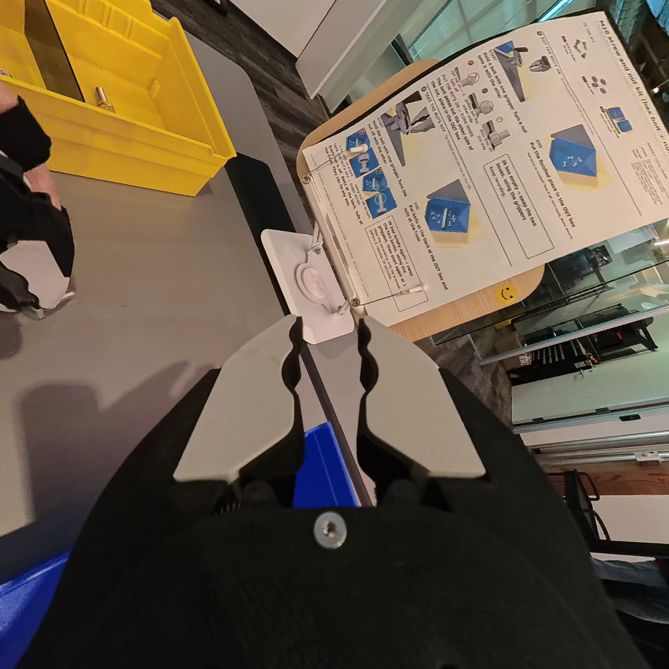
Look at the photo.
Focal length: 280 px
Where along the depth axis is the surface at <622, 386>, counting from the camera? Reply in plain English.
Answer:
Depth: 331.6 centimeters.
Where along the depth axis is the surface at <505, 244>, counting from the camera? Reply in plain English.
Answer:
Depth: 33.5 centimeters.
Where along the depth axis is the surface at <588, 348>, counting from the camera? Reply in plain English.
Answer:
Depth: 434.0 centimeters.
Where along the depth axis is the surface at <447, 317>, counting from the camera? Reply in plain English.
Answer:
Depth: 36.0 centimeters.
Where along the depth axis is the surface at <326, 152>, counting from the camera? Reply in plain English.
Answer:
Depth: 40.0 centimeters.
